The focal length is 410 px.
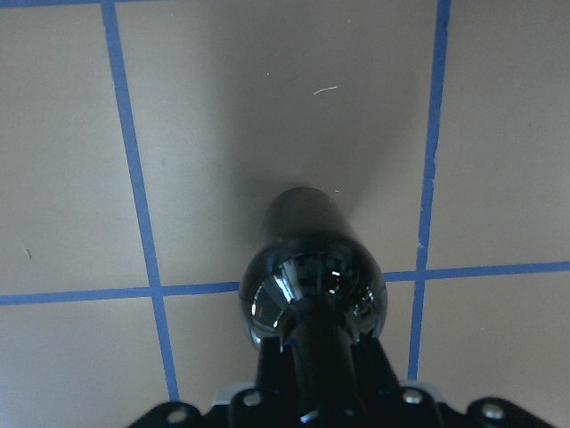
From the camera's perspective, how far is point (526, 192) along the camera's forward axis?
35.1 centimetres

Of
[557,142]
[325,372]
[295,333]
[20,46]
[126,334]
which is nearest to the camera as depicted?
[325,372]

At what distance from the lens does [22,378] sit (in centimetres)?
40.1

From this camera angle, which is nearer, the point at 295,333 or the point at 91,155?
the point at 295,333

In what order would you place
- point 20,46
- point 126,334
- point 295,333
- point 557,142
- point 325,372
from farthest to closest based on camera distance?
point 126,334, point 557,142, point 20,46, point 295,333, point 325,372

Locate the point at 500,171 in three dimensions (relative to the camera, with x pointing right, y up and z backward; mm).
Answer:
(177, 35, -343)

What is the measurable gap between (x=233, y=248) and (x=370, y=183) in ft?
0.424

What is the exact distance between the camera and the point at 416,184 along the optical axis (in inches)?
13.56

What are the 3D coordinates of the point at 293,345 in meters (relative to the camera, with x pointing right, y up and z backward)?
(0.002, -0.046, -0.142)

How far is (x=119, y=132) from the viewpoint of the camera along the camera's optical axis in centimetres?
32.0

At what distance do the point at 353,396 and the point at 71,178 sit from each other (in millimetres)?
303

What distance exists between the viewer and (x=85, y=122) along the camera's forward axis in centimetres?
31.7

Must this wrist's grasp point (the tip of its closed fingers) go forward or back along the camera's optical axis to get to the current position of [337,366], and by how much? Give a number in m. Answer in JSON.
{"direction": "back", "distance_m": 0.037}

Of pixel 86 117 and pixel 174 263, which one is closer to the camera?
pixel 86 117

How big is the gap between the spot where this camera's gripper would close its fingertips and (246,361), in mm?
263

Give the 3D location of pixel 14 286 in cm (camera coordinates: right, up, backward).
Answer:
(-24.4, -6.5, -36.5)

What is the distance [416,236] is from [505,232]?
0.261 ft

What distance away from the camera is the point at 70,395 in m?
0.410

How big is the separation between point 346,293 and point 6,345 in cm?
37.1

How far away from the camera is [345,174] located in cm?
33.9

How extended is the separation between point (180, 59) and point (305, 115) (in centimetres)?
10.2

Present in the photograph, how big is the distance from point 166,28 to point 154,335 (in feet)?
0.879

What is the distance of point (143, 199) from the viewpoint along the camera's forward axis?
340mm

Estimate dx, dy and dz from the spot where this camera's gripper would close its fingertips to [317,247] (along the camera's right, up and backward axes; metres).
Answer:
(0.001, 0.043, -0.023)

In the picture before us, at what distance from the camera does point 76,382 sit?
0.404 m

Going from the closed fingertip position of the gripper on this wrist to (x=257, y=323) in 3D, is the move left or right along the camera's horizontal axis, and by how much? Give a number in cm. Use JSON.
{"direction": "left", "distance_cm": 2.6}

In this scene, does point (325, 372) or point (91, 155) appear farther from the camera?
point (91, 155)
